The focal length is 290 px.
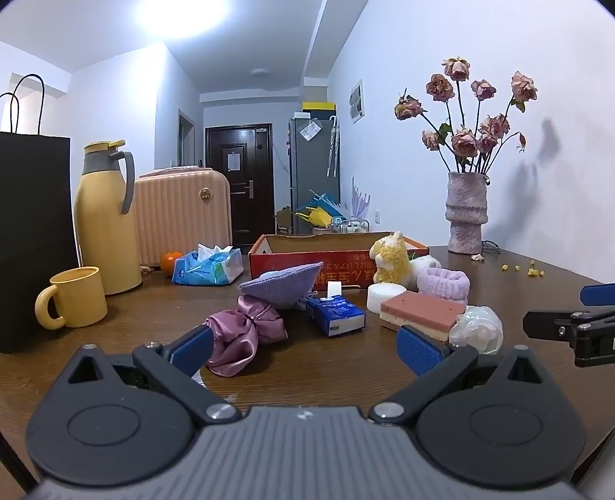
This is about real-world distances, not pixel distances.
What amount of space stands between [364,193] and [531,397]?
248.6 centimetres

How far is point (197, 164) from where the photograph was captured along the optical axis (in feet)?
14.010

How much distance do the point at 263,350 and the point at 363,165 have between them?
232.6 cm

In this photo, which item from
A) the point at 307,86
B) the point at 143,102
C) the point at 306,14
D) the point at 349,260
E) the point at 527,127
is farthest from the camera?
the point at 307,86

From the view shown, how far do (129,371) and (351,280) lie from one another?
1.497ft

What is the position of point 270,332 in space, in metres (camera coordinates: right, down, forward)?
(-0.040, 0.084, 0.311)

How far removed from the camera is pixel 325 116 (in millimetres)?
3149

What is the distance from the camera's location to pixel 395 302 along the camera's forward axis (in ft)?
1.178

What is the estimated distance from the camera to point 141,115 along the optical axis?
236.6 cm

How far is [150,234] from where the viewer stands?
0.640 meters

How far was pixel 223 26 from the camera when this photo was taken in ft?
7.086

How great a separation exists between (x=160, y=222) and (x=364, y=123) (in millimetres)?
2067

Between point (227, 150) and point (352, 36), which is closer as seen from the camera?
point (352, 36)

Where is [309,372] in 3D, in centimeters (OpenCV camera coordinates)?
(0.4, 11.6, 27.2)

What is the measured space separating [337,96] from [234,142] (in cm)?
230.2

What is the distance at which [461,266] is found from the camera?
0.642 meters

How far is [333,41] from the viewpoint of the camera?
2431mm

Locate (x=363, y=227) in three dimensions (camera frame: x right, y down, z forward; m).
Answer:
(0.463, -0.240, 2.299)

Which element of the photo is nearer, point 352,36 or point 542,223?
point 542,223

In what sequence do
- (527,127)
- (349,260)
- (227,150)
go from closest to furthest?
(349,260), (527,127), (227,150)

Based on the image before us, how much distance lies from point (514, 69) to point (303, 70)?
3628mm

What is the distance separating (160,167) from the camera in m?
2.692

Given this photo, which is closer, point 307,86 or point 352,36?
point 352,36
